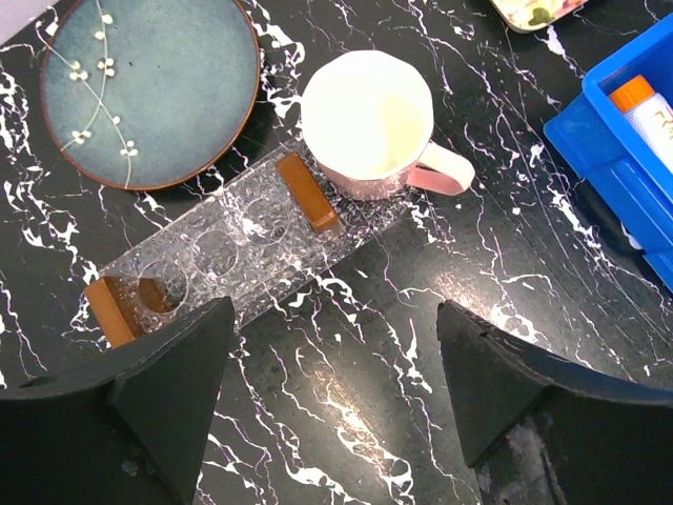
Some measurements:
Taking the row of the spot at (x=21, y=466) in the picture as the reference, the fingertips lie above it.
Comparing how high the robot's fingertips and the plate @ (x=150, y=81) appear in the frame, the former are lower.
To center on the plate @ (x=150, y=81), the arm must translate left.
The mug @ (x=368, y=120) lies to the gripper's right.
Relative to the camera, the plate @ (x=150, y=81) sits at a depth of 391 mm.
